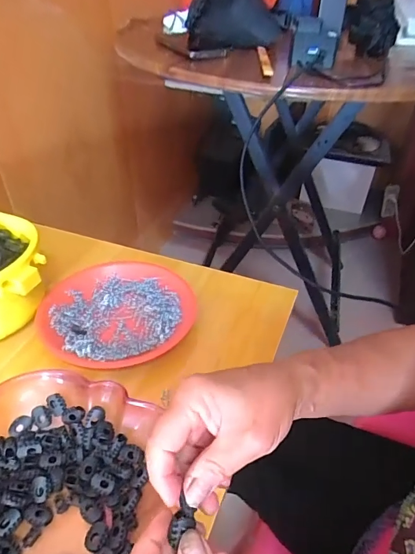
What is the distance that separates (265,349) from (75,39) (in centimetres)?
113.6

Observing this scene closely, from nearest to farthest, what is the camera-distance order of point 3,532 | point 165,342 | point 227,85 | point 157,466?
point 157,466 → point 3,532 → point 165,342 → point 227,85

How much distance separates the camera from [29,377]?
392mm

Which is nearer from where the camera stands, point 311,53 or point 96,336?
point 96,336

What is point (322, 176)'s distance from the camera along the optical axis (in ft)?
4.933

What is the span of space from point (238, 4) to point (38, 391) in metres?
0.715

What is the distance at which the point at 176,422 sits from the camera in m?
0.234

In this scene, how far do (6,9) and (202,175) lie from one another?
814mm

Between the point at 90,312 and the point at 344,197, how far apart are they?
1.271 m

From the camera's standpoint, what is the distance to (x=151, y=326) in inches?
20.16

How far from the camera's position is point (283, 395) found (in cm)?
24.2

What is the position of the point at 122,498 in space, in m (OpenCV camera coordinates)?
(-0.075, 0.197, 0.332)

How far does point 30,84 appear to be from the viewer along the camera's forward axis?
1.298 metres

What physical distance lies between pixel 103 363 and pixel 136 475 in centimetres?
14.6

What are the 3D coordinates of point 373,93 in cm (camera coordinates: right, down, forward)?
(23.3, -25.1, 58.5)

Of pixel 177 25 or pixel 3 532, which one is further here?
pixel 177 25

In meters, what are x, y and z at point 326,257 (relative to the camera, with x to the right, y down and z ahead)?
(0.418, -0.054, 1.404)

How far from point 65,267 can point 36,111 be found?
3.070ft

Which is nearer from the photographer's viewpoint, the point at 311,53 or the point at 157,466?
the point at 157,466

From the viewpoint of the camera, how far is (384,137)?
141.0 cm

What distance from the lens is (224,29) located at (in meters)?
0.816

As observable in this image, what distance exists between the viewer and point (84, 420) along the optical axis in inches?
14.84

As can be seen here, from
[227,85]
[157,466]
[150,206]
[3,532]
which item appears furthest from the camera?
[150,206]
